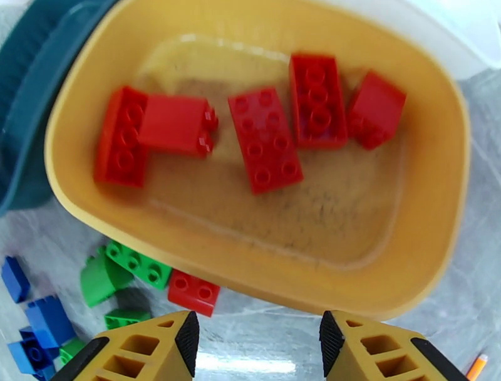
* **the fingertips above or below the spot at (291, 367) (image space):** above
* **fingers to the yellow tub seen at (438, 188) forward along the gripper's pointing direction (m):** 0.061
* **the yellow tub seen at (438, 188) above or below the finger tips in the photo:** above
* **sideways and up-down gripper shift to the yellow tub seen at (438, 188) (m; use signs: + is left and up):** (-0.108, +0.027)
